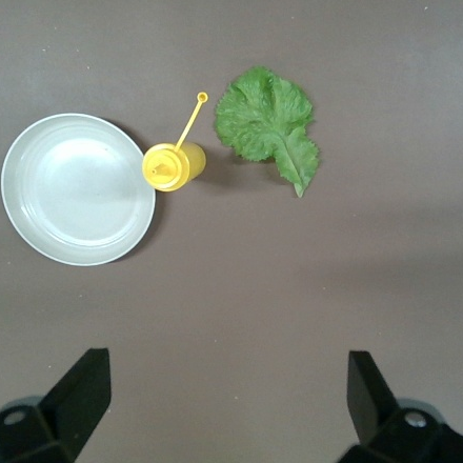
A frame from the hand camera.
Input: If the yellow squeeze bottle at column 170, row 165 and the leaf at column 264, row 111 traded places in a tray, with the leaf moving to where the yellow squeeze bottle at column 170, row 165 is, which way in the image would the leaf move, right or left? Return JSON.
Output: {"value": "left"}
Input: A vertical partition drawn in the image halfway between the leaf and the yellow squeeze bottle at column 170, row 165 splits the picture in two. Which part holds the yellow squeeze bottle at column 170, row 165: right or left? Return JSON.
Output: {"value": "left"}
